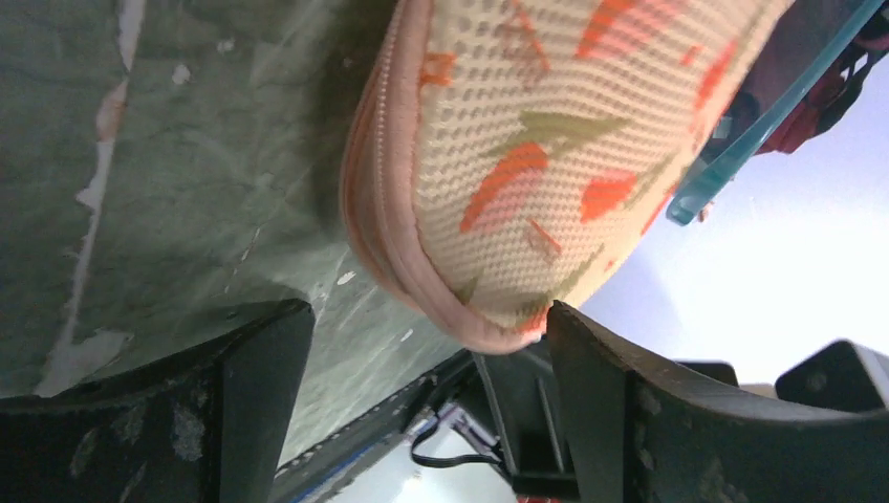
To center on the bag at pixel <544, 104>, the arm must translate right.
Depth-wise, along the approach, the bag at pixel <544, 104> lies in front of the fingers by 0.008 m.
